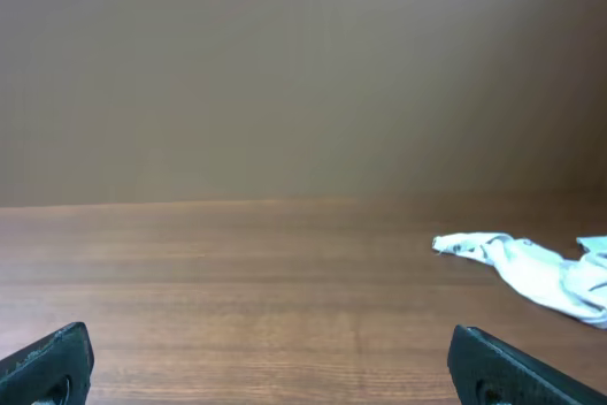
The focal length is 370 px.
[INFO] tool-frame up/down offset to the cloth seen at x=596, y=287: Down 5.9 in.
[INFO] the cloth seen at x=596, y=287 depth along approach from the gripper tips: 8.8 in.
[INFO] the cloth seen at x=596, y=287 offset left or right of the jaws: Right 12.1 in.
